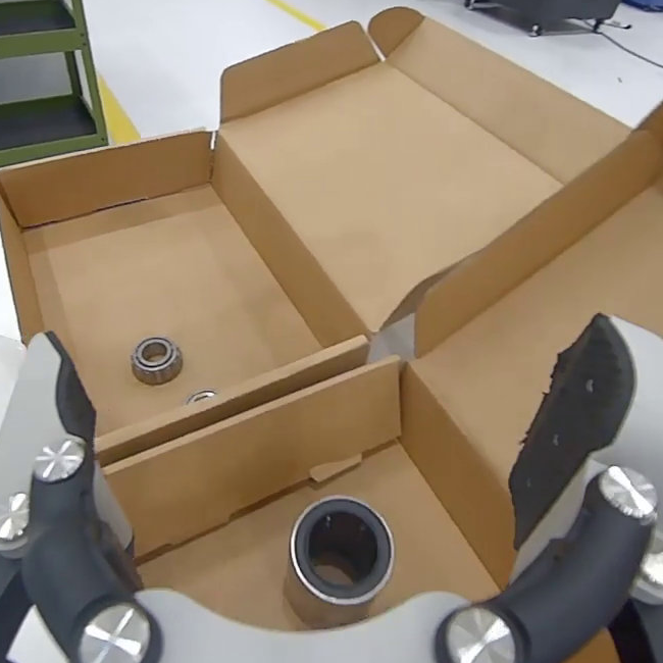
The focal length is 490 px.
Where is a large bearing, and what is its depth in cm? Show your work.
Pixel: (343, 552)
Edge pixels: (290, 557), (391, 570)
Size in the image = sqrt((391 - 290)^2 + (570 - 557)^2) = 102 px
True size ≈ 4.9 cm
Distance = focal length * true size / size in the image = 490 * 4.9 / 102 = 23.5 cm
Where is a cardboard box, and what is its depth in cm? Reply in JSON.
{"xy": [352, 173], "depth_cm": 43.1}
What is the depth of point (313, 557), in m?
0.26
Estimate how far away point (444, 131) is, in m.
0.45
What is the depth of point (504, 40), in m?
2.89
